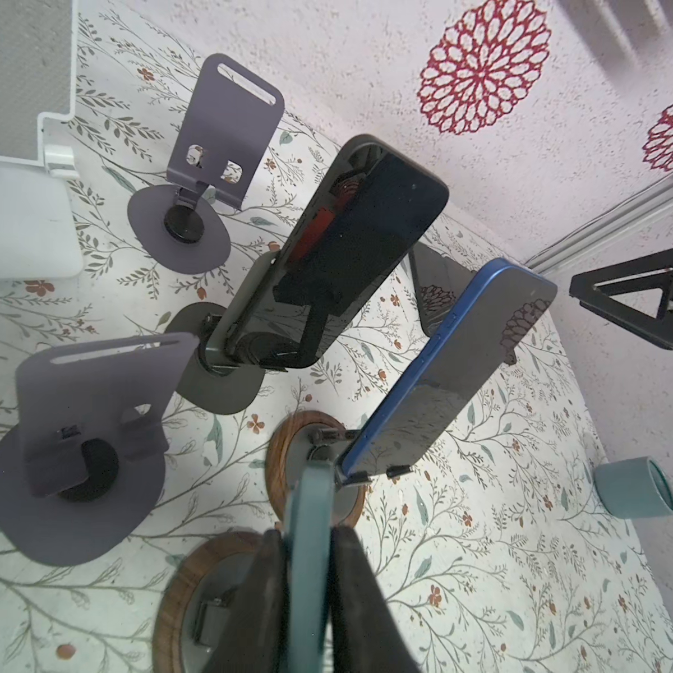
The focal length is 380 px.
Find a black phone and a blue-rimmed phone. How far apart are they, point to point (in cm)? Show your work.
Black phone: at (379, 199), depth ≈ 17.9 cm
Blue-rimmed phone: at (502, 302), depth ≈ 18.0 cm
Gap across the image ≈ 7.5 cm
Depth gap = 18.0 - 17.9 = 0.1 cm
Total distance = sqrt(gap across the image^2 + depth gap^2) = sqrt(7.5^2 + 0.1^2) = 7.5 cm
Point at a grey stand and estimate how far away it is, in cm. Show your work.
Position in the image: (237, 106)
Edges: (160, 263), (259, 77)
Size in pixels = sqrt((259 - 160)^2 + (263 - 77)^2) = 211 px
True size ≈ 14.1 cm
Depth = focal length * true size / size in pixels = 380 * 14.1 / 211 = 25.4 cm
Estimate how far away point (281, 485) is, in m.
0.261
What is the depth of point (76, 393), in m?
0.131
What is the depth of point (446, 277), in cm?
53.3
